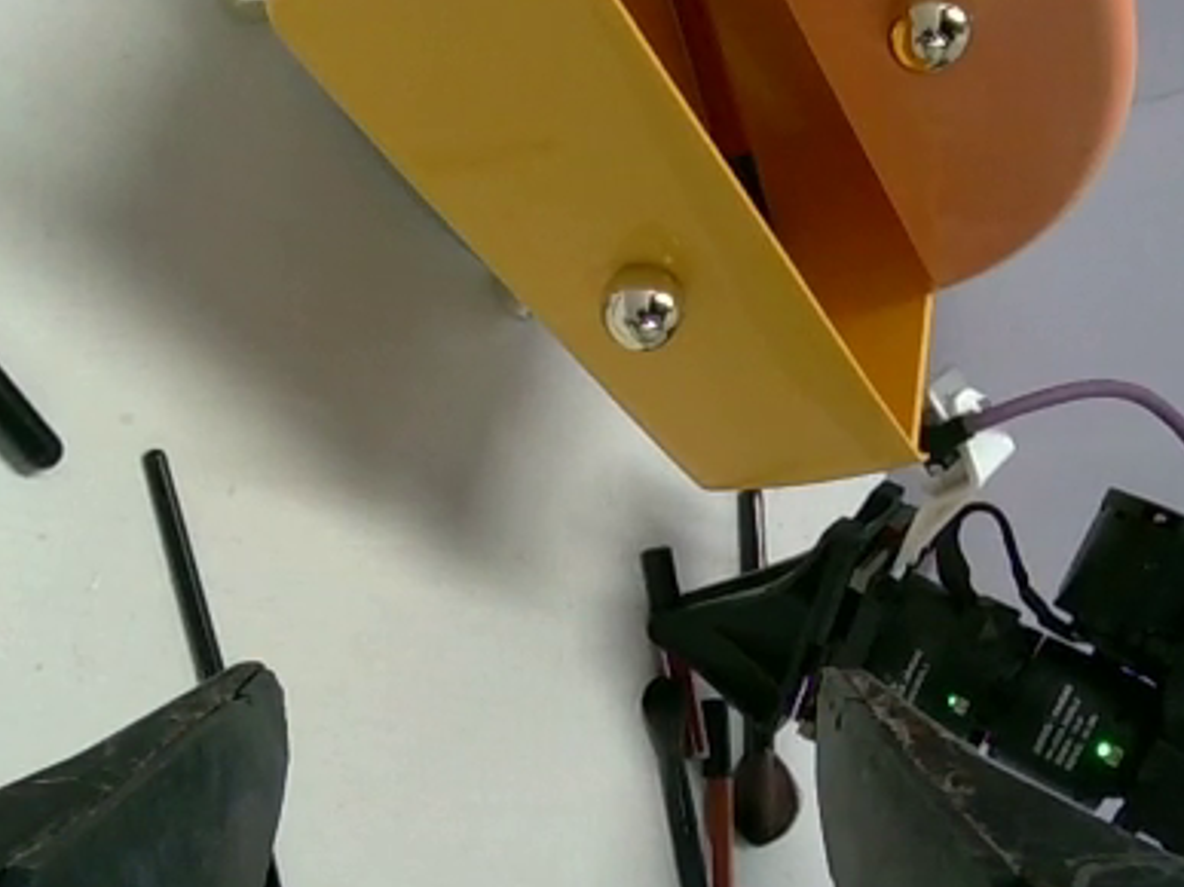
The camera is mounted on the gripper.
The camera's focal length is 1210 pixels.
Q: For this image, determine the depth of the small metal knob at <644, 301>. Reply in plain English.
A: Roughly 31.3 cm from the viewpoint.
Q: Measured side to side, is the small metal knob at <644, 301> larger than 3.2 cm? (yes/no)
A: no
